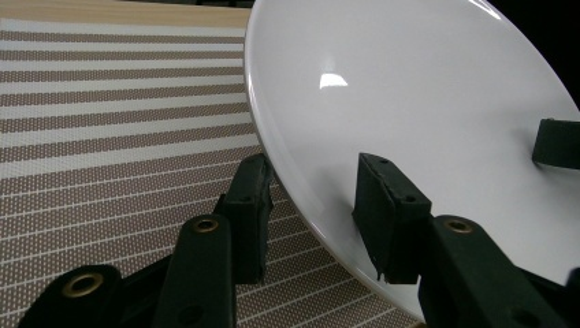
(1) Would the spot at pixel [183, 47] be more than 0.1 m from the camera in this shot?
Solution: yep
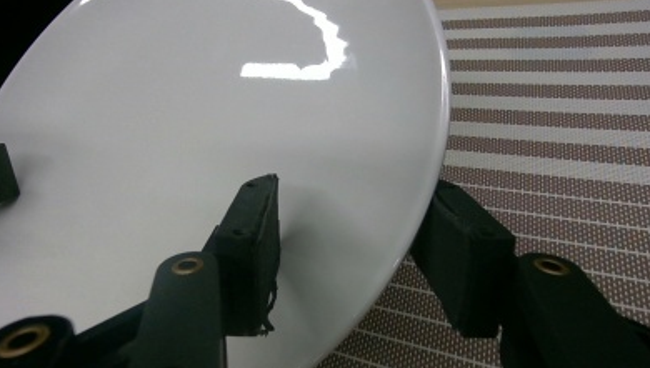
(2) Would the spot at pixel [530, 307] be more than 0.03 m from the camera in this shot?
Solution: yep
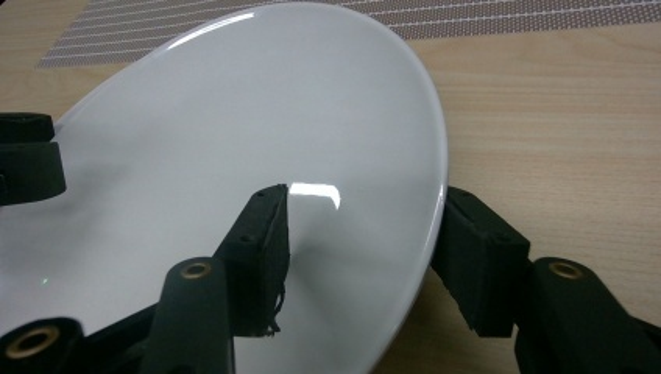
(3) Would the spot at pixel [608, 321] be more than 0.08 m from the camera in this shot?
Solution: nope
